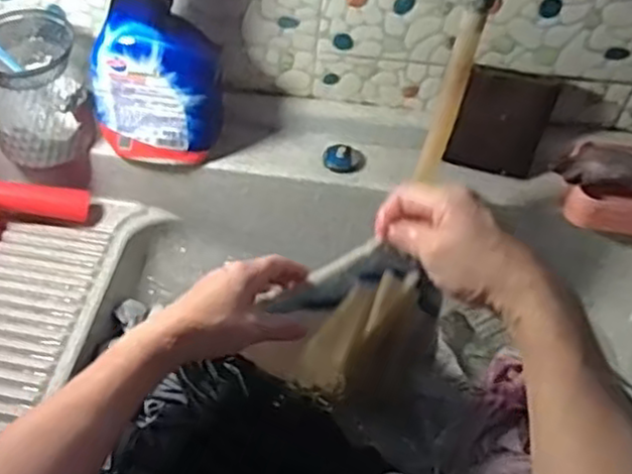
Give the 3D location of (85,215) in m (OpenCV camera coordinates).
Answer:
(-0.257, -0.024, 0.767)

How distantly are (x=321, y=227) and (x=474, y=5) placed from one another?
0.283m

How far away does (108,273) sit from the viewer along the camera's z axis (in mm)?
739

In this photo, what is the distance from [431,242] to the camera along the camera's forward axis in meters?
0.499

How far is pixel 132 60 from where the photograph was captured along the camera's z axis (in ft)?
2.208

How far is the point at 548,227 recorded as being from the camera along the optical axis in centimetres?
76.7

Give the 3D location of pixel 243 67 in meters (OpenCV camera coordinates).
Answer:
(-0.082, -0.178, 0.783)

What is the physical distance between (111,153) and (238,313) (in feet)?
1.075

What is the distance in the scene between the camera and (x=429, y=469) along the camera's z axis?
731mm

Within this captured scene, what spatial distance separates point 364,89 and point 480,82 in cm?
11.3

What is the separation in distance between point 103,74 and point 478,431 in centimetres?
50.6

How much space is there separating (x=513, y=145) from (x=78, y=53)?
1.510 feet

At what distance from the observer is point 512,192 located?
768 mm

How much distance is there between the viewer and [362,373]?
722 mm

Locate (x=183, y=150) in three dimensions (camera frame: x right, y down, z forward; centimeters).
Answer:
(-13.9, -8.7, 73.8)

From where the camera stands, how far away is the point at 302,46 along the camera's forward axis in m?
0.753

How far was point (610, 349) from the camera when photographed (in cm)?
82.3
